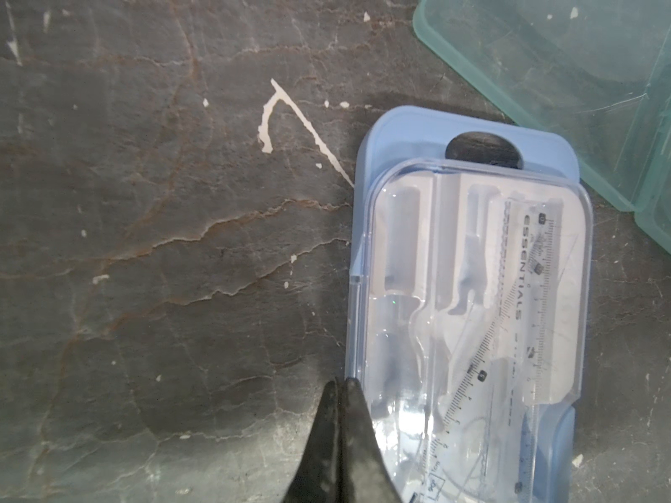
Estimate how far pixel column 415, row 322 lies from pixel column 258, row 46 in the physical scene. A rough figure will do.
Approx. 11 centimetres.
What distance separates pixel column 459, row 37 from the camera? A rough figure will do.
Approx. 12 centimetres.
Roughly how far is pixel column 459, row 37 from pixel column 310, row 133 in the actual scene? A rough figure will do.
Approx. 8 centimetres.
